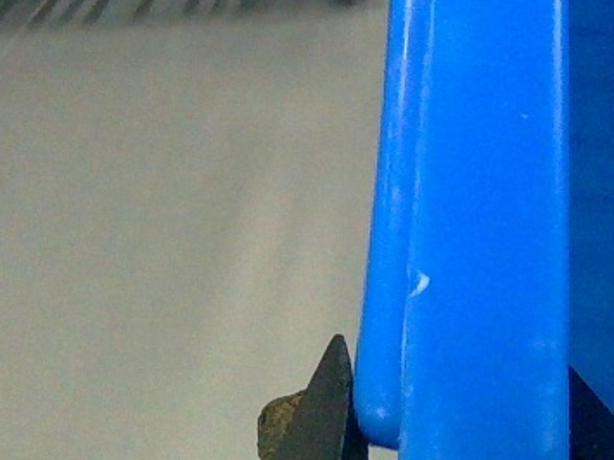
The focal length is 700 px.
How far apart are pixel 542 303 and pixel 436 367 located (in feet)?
0.038

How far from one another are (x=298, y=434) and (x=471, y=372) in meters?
0.024

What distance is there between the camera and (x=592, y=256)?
223 mm

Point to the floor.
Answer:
[66,267]

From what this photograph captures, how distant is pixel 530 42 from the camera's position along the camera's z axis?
70 mm

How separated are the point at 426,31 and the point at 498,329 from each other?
0.032 metres

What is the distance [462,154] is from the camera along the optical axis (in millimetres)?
68

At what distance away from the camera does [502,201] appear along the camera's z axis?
6.6cm

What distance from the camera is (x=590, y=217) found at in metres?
0.226

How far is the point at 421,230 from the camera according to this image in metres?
0.068

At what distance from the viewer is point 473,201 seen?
6.7 centimetres

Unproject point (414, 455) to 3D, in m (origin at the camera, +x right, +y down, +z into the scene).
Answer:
(0.010, 0.020, 0.064)

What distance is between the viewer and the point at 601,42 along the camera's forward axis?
0.236 meters

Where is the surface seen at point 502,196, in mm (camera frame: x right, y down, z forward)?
(19, -3, 67)
